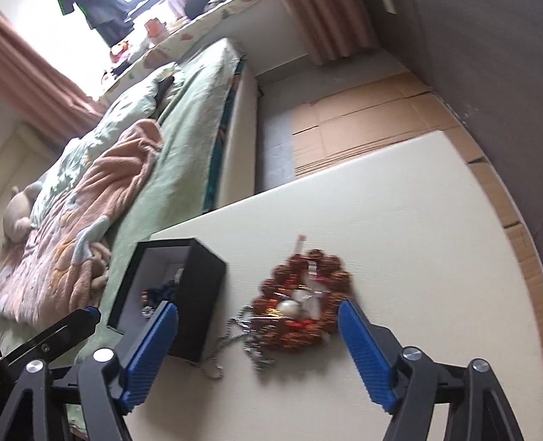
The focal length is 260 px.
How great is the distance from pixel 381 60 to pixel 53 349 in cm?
170.0

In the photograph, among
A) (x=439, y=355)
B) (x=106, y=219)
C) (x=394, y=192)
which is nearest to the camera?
(x=439, y=355)

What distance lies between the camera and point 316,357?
0.19m

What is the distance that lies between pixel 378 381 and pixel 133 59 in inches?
100.73

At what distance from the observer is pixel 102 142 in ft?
2.59

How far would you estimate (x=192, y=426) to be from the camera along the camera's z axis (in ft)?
0.63

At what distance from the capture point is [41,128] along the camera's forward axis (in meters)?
1.59

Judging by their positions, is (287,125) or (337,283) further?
(287,125)

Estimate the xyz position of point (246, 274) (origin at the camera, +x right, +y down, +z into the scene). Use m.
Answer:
(-0.027, 0.057, 0.275)

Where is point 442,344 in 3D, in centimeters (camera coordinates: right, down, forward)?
(12.8, 8.9, 14.8)

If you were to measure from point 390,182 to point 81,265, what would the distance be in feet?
1.69

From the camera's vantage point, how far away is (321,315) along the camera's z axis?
20.1 cm

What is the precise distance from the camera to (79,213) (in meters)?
0.49

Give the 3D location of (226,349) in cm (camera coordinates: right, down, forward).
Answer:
(-4.3, 12.6, 23.3)

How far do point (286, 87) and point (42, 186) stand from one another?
1.67 meters

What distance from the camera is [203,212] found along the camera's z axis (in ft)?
1.96

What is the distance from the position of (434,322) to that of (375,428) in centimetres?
9.1

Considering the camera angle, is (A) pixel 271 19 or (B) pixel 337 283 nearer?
(B) pixel 337 283

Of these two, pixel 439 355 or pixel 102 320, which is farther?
pixel 102 320

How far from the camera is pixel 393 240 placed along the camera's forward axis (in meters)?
0.22

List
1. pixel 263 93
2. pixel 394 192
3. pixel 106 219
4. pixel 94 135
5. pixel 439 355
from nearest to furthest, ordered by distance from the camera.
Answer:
pixel 439 355, pixel 394 192, pixel 106 219, pixel 94 135, pixel 263 93

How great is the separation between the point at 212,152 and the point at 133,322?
0.56 metres

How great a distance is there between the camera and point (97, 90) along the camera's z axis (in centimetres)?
171.0
